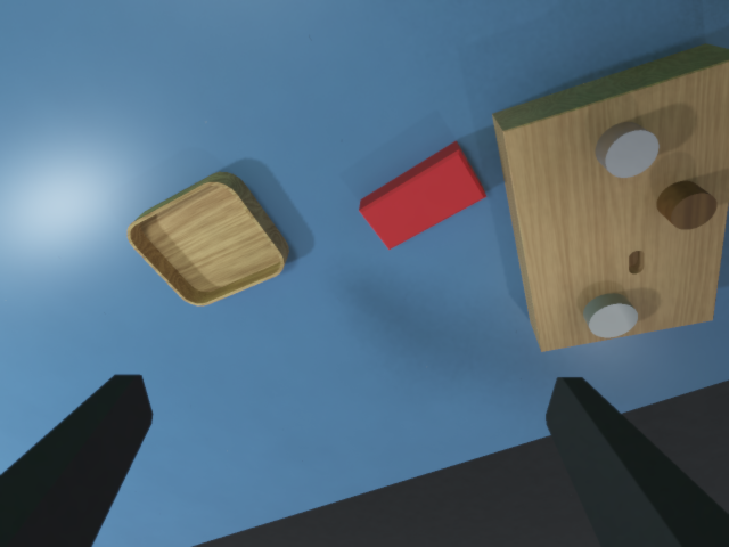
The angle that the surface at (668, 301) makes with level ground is 0 deg.
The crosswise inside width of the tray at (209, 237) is 5 cm.
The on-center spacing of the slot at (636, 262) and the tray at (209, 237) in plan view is 20 cm.
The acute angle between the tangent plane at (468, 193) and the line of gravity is 90 deg.
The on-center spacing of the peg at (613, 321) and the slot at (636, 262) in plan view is 3 cm.
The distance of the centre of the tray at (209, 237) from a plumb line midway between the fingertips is 9 cm.
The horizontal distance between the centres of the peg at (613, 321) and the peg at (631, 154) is 8 cm.
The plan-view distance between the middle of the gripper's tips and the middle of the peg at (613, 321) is 12 cm.
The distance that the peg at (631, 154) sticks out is 1 cm.
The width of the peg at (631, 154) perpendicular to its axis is 2 cm.
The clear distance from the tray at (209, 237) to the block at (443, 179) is 5 cm.
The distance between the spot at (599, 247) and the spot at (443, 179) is 7 cm.
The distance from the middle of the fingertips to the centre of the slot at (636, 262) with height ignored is 12 cm.
